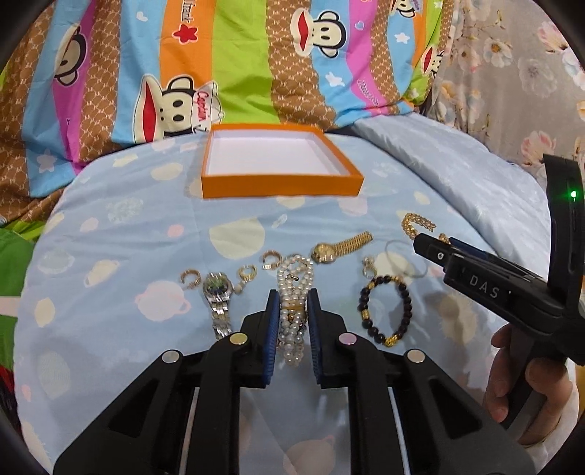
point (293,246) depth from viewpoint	8.6 inches
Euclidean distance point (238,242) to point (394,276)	6.2 inches
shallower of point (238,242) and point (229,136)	Point (238,242)
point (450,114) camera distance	34.1 inches
